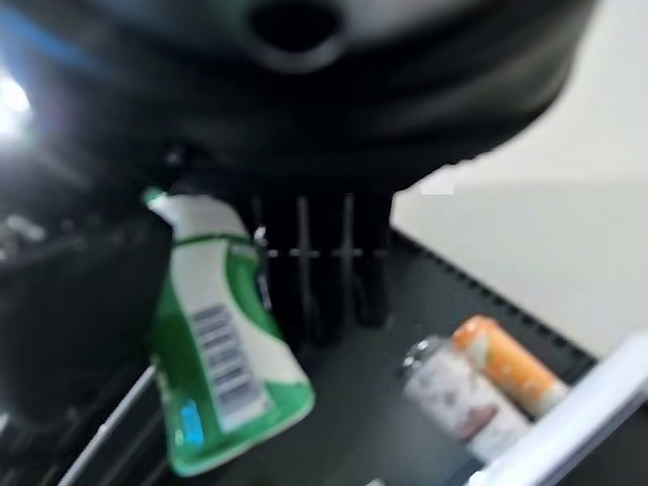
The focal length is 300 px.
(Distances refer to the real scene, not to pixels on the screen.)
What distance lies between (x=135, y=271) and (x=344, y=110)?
2.19 inches

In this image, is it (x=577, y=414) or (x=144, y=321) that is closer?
(x=144, y=321)

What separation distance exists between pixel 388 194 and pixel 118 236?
0.072 metres

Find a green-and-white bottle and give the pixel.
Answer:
(218, 333)

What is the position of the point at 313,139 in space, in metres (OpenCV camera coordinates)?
(-0.002, -0.024, 0.064)

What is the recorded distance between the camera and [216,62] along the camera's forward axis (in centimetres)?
4.9

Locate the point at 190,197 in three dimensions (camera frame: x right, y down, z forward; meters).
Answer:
(-0.039, -0.017, 0.092)

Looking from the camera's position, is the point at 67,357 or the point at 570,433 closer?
the point at 67,357

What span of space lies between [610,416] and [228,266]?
26.1 cm

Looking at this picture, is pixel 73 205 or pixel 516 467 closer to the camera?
pixel 73 205

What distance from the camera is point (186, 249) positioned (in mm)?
81

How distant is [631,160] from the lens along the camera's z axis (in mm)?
423

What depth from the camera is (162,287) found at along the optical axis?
0.072 metres

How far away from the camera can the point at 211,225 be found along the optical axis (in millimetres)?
87

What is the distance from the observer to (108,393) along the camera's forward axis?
0.068 metres

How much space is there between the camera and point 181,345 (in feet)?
0.239

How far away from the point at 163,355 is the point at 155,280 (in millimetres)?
18

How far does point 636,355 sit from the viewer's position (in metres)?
0.203
